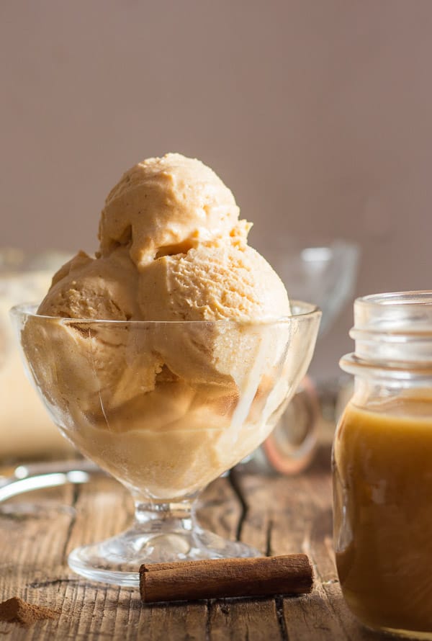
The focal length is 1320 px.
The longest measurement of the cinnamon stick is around 5.5 cm.
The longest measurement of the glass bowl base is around 6.5 cm.
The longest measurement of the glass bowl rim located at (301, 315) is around 10.6 cm.
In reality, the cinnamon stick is 1.1 cm wide.
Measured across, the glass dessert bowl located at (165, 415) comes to 11.2 cm.
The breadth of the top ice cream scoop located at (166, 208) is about 4.6 cm.
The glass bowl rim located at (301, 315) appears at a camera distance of 44.2 cm.
